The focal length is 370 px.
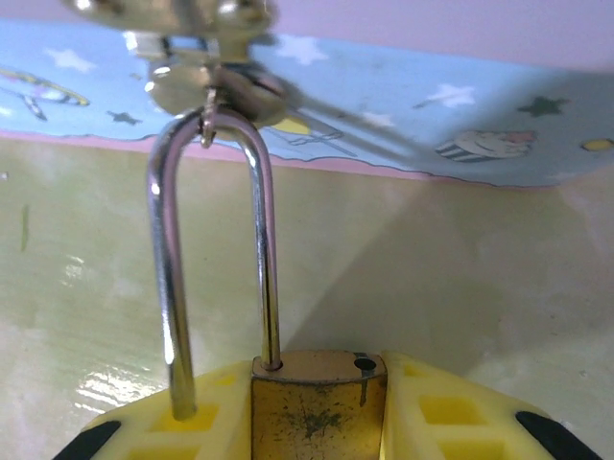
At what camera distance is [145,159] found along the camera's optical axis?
106mm

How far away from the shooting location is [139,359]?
0.10 meters

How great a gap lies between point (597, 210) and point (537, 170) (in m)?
0.03

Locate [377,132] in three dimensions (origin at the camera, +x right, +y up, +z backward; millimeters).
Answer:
(14, 20, -75)

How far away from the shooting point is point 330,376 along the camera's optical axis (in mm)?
79

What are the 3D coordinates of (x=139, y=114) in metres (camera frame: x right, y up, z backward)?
(-0.037, 0.025, -0.080)

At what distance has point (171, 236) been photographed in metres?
0.06

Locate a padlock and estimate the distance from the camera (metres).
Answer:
(312, 393), 0.076 metres

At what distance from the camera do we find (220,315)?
0.328 ft

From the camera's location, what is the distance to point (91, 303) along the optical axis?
10.1 centimetres

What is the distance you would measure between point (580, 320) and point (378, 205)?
0.200ft

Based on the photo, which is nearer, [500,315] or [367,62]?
[367,62]

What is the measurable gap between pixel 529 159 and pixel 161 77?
0.07 meters

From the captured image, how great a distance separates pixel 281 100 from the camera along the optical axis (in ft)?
0.21

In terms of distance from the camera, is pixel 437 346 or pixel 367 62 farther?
pixel 437 346

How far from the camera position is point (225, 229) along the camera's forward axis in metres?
0.10

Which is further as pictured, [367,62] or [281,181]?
[281,181]

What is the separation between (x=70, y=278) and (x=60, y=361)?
0.073 feet
